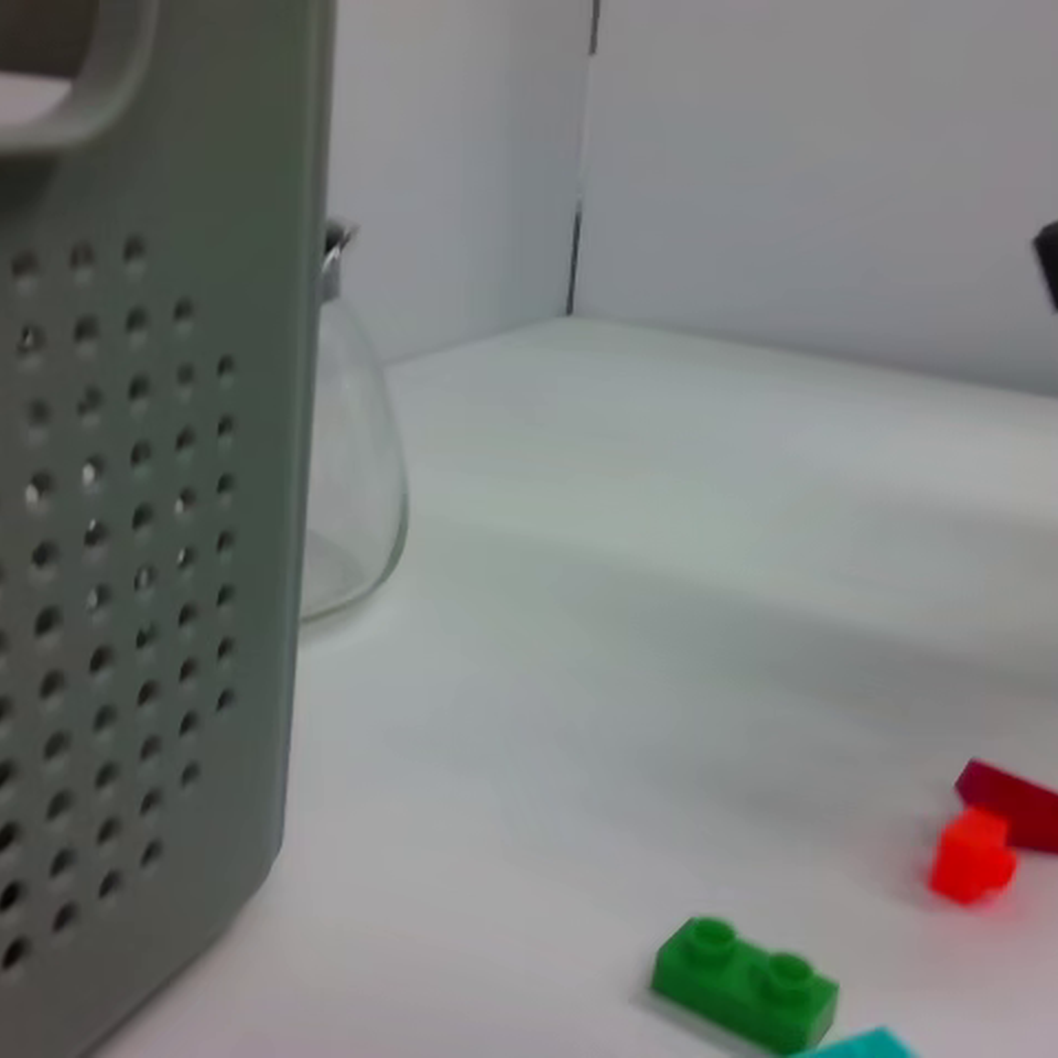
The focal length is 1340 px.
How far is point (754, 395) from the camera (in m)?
0.715
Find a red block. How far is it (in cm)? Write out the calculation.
Pixel: (975, 865)
Opposite edges: (964, 902), (988, 815)
Size in the image = sqrt((988 - 964)^2 + (902 - 815)^2) = 90 px
True size ≈ 2.0 cm
Depth = focal length * true size / size in the image = 1340 * 2.0 / 90 = 29.8 cm
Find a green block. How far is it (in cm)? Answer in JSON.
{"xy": [763, 997], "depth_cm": 25.0}
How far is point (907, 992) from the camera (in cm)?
26.8
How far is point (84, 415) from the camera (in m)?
0.187
